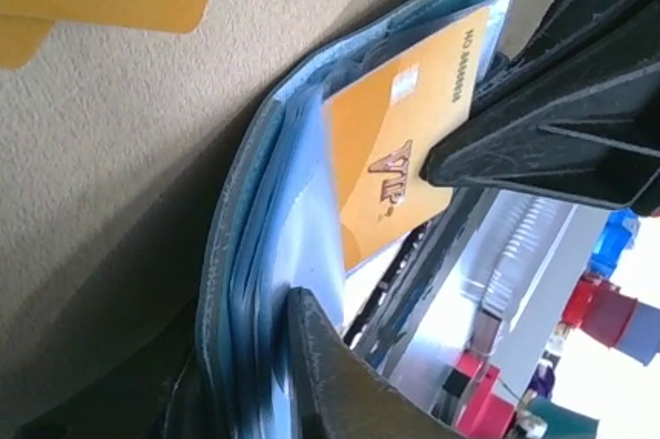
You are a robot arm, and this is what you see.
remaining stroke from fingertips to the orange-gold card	4 centimetres
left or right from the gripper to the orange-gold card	Right
